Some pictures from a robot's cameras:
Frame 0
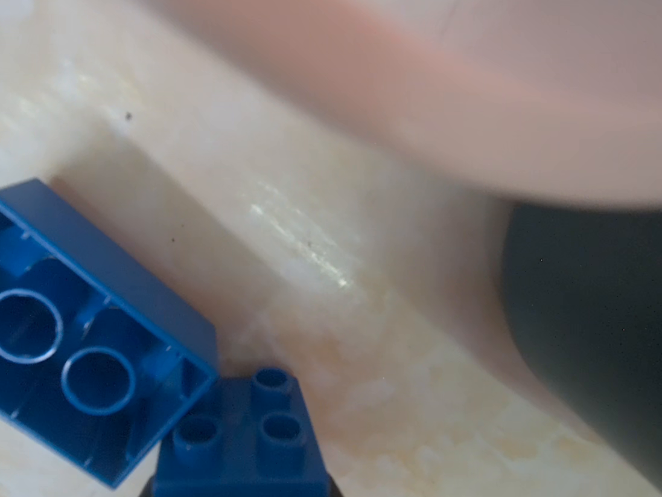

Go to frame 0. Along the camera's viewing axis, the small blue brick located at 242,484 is 6.8 centimetres out.
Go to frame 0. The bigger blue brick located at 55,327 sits 6.5 centimetres from the camera.
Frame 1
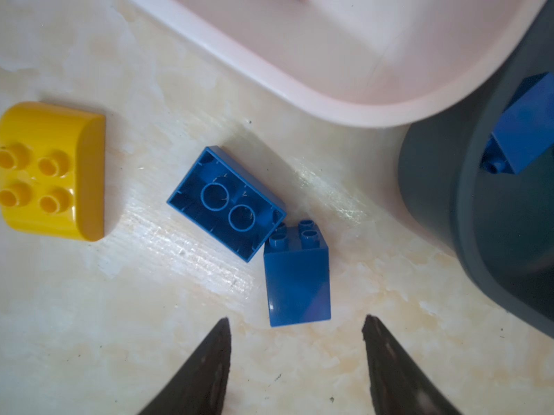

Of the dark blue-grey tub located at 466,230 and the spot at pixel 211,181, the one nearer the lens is the dark blue-grey tub located at 466,230.
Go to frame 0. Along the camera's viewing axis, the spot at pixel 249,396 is 8.9 centimetres out.
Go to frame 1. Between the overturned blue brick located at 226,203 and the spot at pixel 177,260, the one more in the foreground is the overturned blue brick located at 226,203.
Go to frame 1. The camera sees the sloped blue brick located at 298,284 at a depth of 11.6 centimetres.
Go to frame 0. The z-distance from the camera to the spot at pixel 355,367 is 10.7 centimetres.
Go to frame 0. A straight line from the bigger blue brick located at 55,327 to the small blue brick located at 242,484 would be 4.3 centimetres long.
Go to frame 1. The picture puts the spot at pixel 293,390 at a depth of 17.2 centimetres.
